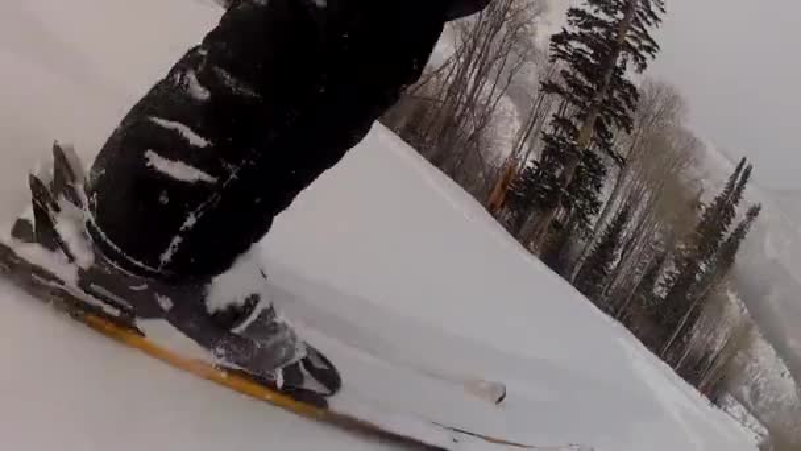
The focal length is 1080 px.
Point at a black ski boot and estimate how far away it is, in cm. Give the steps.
Location: (173, 300)
Opposite edges: (33, 205), (336, 389)
Size in pixels = √((336 − 33)² + (389 − 205)²) = 354 px
Real size ≈ 33.0 cm
Depth = focal length × real size / size in pixels = 1080 × 33.0 / 354 = 100.7 cm
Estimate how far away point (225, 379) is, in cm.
101.1
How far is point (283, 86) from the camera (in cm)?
86.3
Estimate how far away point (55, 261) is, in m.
0.977
